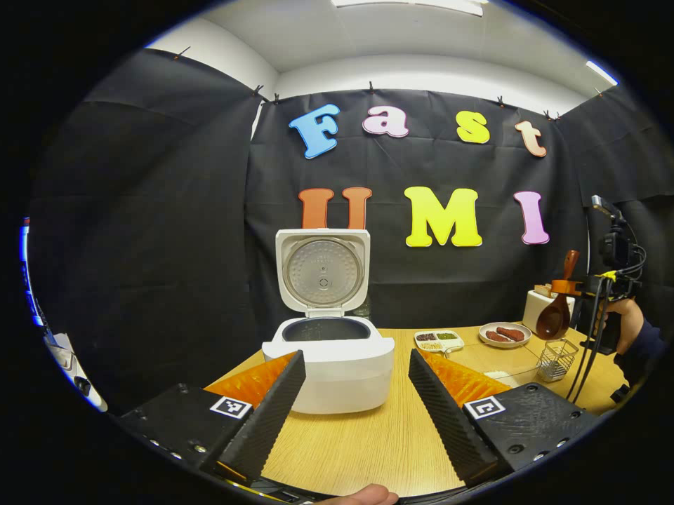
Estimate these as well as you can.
Q: How far apart are the white rice cooker near (328, 361) and the spot at pixel (354, 99) in real space, point to point? Give it in inches. A rough figure will do. Answer in JSON.
A: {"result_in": 49}
Q: Along the camera's depth axis, how much farther is the spot at pixel (420, 105) than the spot at pixel (534, 183)? Give it in inches. A rough figure will do. Answer in JSON.
A: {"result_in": 6}
Q: Depth of the spot at pixel (441, 218) minus depth of the white rice cooker near (328, 361)? Give it in inches. A rough figure will do. Answer in JSON.
A: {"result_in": 21}
Q: The spot at pixel (354, 99): how much farther than the spot at pixel (413, 388)? Give it in inches. A rough figure will do. Answer in JSON.
A: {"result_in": 20}
Q: Is it the spot at pixel (297, 326) or the spot at pixel (430, 213) that's closer to the camera? Answer in JSON.
A: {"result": "spot at pixel (297, 326)"}
